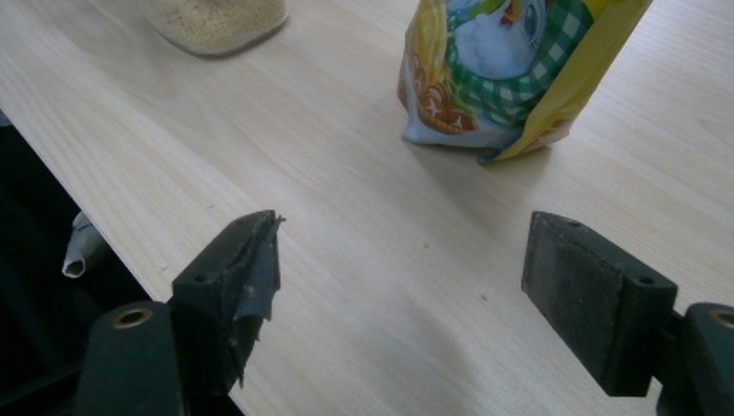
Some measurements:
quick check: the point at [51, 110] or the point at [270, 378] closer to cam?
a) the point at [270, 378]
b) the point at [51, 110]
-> a
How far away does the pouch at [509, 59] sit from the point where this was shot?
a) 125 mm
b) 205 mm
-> a
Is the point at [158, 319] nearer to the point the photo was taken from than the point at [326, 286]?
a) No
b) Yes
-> b
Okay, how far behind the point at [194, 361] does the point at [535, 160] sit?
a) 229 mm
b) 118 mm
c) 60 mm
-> b
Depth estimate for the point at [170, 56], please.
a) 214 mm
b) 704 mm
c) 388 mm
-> a
